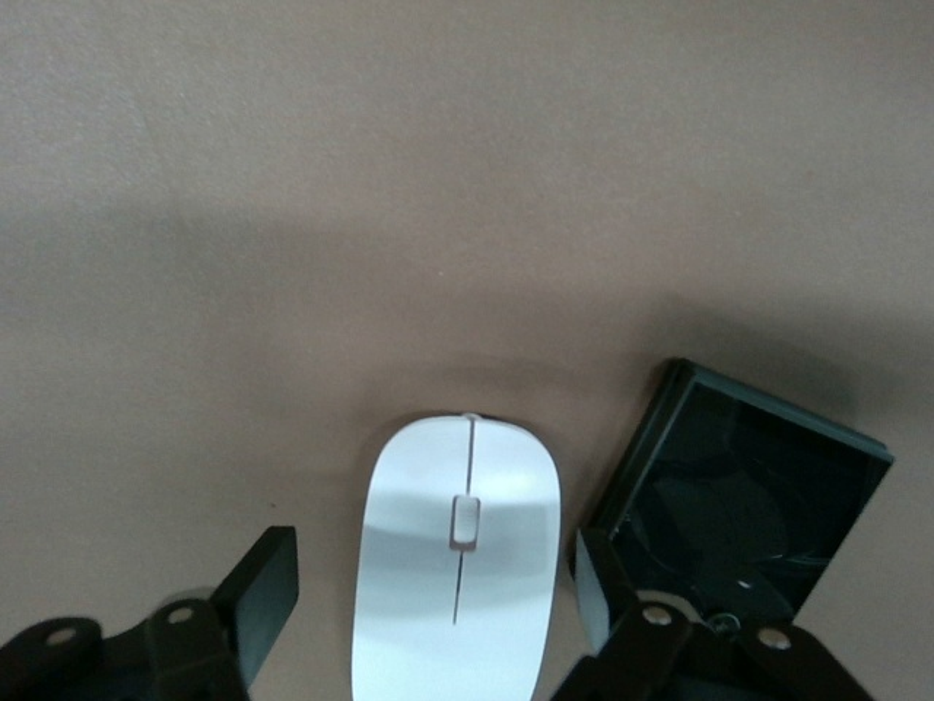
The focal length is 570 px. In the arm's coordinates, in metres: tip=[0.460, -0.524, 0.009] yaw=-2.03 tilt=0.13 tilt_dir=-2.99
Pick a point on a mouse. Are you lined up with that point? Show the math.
Mouse: at (461, 514)
Going straight down, the gripper lands at: (436, 570)
Error right in the image ~ 0.008 m
Error up in the image ~ 0.021 m
Image right, in the arm's axes = (cos(yaw), sin(yaw)) = (cos(-2.03), sin(-2.03)) = (-0.443, -0.896)
Image up, in the arm's axes = (-sin(yaw), cos(yaw)) = (0.896, -0.443)
Move = error right * image right + error up * image up = 0.008 * (-0.443, -0.896) + 0.021 * (0.896, -0.443) = (0.015, -0.016) m
Goal = tip + move = (0.460, -0.524) + (0.015, -0.016) = (0.475, -0.540) m
Distance to move = sqrt(0.015**2 + (-0.016)**2) = 0.022 m
Lined up (within 0.02 m)? 0.022 >= 0.02, so no
